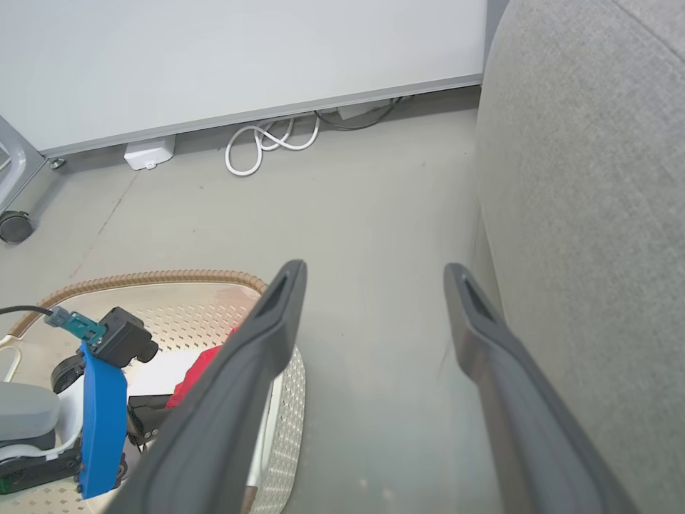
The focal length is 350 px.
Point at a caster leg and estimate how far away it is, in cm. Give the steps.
Location: (12, 226)
Opposite edges: (1, 239), (26, 213)
Span in pixels = √((26 - 1)² + (239 - 213)²) = 36 px
Actual span ≈ 6.5 cm
Distance from the camera = focal length × actual span / span in pixels = 350 × 6.5 / 36 = 63.2 cm
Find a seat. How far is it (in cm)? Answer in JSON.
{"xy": [673, 215], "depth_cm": 11.4}
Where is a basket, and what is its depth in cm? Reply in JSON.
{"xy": [152, 276], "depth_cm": 34.1}
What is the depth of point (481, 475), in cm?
33.5
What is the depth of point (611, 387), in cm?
13.5
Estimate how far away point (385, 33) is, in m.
0.55
